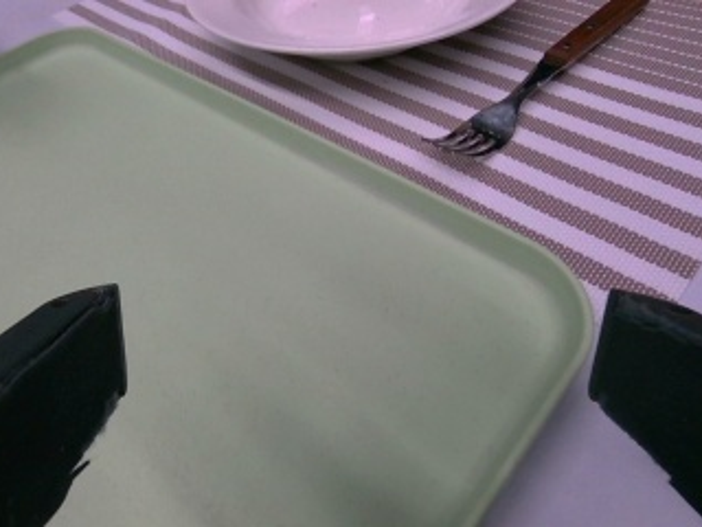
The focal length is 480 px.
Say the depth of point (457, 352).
16.6 centimeters
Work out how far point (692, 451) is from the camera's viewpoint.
7.4 centimeters
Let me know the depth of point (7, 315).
18.3 centimeters
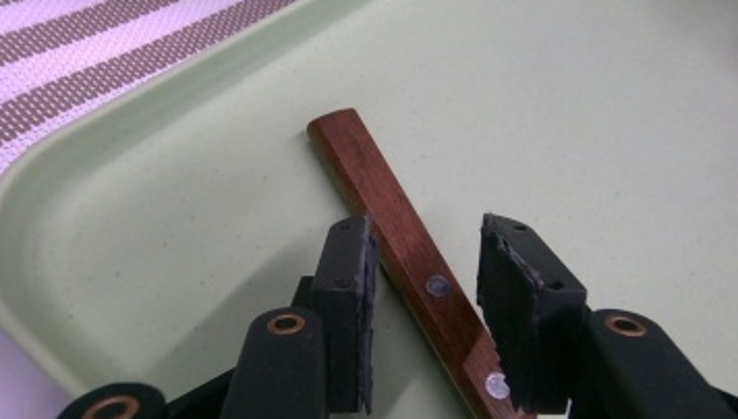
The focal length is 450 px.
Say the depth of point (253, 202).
12.9 centimeters
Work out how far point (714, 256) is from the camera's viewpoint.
15.9 centimeters
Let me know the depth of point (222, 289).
11.5 centimeters
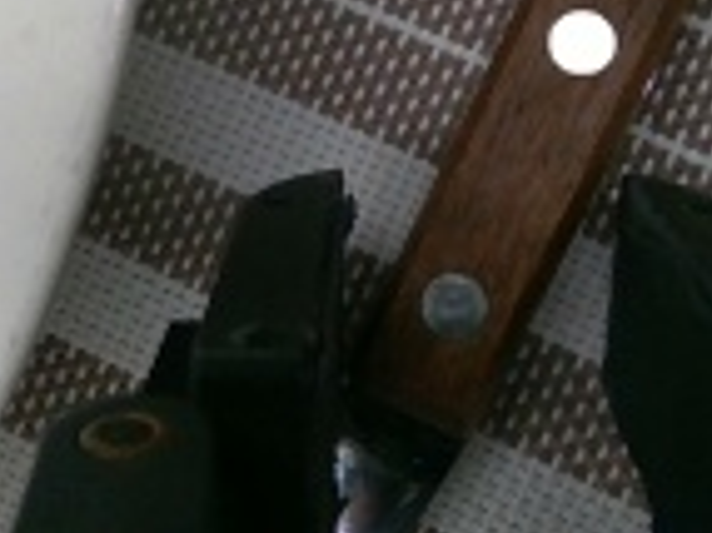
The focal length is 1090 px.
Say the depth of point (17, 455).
11.6 centimeters
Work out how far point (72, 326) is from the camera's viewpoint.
12.2 centimeters
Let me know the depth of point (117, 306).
12.2 centimeters
